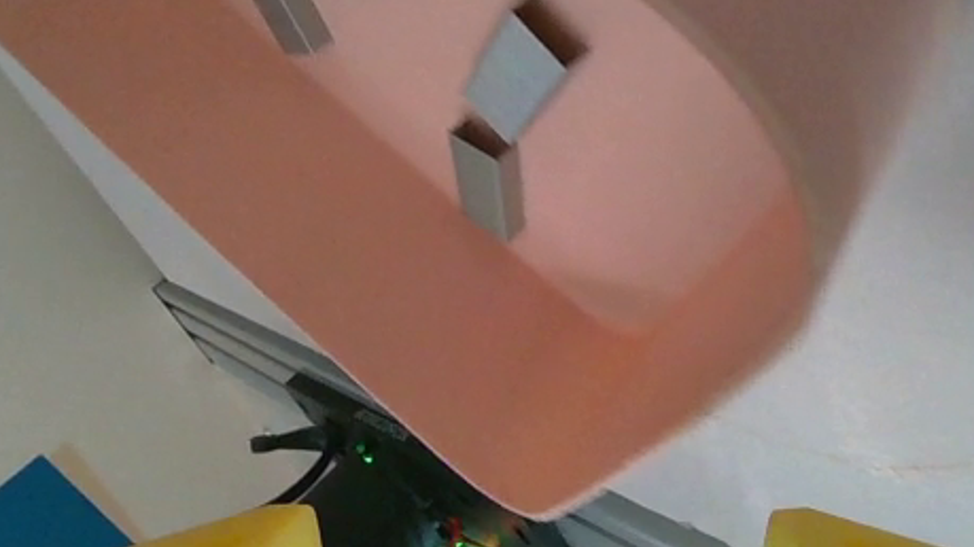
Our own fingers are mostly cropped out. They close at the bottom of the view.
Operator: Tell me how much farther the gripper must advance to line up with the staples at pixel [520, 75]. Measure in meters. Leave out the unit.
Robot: 0.068
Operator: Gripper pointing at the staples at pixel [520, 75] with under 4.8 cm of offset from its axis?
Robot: Yes.
